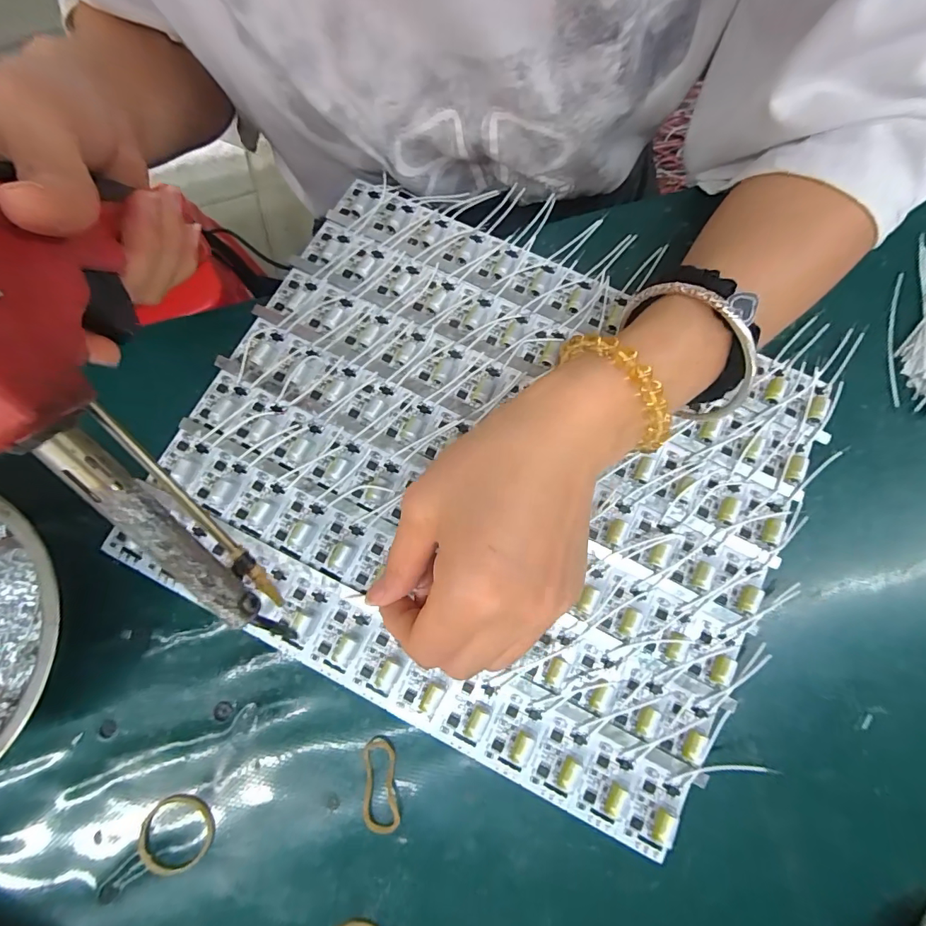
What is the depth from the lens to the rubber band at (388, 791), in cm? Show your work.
Edge pixels: (382, 735), (381, 834)
Actual span across the line of sight ≈ 4.4 cm
Span in the image = √((382 − 381)² + (834 − 735)²) = 99 px
Focal length ≈ 440 px
Distance = focal length × actual span / span in the image = 440 × 4.4 / 99 = 19.6 cm
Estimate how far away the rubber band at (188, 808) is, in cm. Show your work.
Edge pixels: (176, 793), (175, 874)
Actual span across the line of sight ≈ 3.5 cm
Span in the image = √((176 − 175)² + (874 − 793)²) = 81 px
Distance = focal length × actual span / span in the image = 440 × 3.5 / 81 = 19.0 cm
